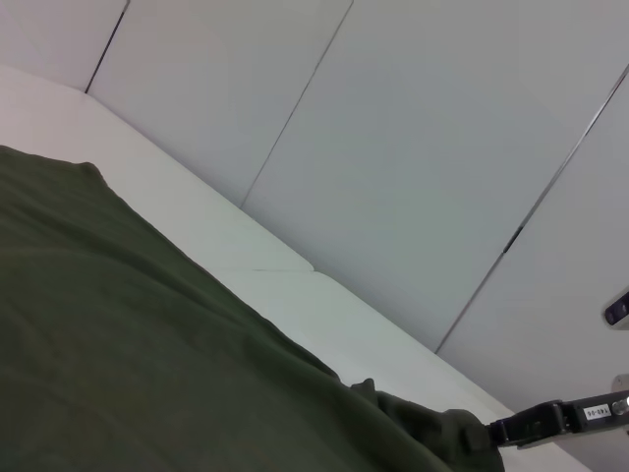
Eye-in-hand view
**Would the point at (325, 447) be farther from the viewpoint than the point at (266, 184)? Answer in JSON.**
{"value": false}

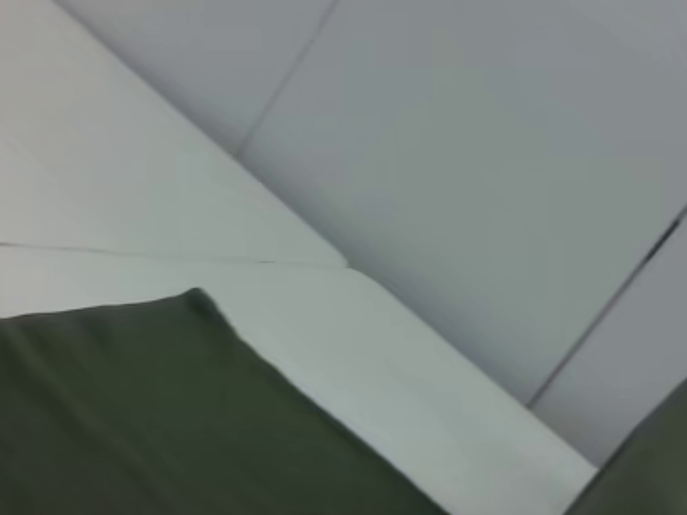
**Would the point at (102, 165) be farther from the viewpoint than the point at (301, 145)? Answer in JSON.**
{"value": false}

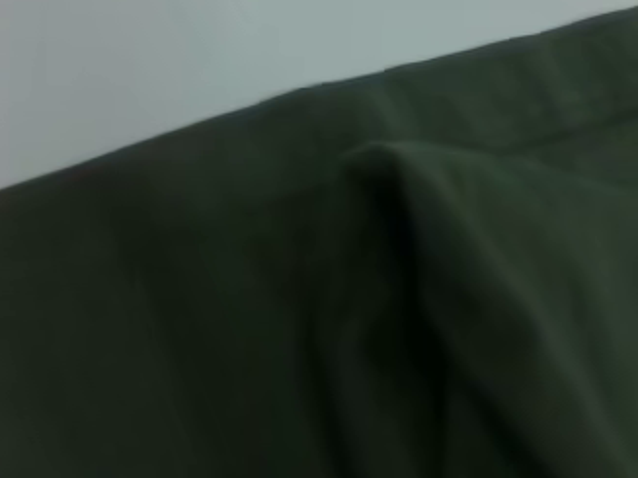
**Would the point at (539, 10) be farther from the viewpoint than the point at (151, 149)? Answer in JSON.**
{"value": true}

